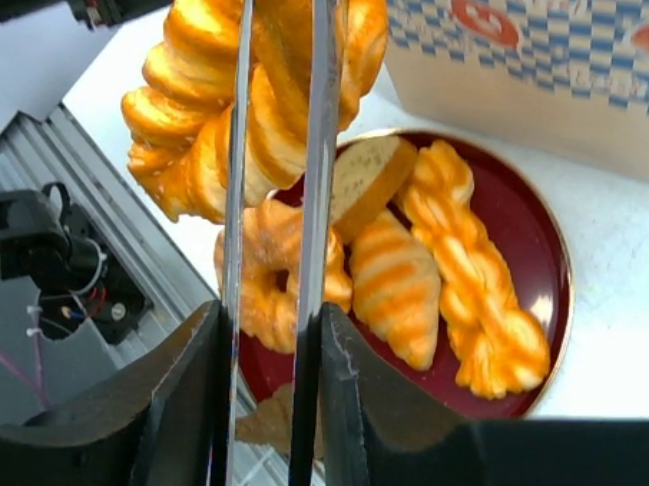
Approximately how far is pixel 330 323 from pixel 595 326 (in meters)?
0.378

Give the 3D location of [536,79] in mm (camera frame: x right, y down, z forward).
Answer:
(146, -112, 394)

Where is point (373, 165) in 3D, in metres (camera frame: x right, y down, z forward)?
(0.042, -0.067, 0.491)

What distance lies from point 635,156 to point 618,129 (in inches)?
1.38

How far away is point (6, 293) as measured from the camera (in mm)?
714

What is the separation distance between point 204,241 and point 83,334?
189 mm

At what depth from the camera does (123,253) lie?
0.661 m

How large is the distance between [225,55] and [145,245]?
46.7 cm

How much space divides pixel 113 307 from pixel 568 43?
0.518m

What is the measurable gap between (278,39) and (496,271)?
1.038 ft

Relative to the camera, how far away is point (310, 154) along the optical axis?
14.4cm

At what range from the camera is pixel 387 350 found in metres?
0.490

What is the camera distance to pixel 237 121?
15.1 centimetres

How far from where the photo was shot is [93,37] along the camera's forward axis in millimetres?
796

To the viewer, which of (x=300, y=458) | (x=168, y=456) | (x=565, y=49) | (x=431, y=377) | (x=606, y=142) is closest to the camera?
(x=168, y=456)

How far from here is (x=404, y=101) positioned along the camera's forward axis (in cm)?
53.7

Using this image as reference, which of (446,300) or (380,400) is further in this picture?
(446,300)

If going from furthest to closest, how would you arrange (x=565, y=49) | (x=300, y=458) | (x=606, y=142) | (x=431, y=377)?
(x=431, y=377), (x=606, y=142), (x=565, y=49), (x=300, y=458)

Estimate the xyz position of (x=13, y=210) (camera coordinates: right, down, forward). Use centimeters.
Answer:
(-31.0, -3.3, 54.1)

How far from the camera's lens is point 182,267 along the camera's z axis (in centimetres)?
62.0

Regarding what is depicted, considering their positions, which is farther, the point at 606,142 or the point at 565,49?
the point at 606,142

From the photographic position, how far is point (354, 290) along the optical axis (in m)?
0.472
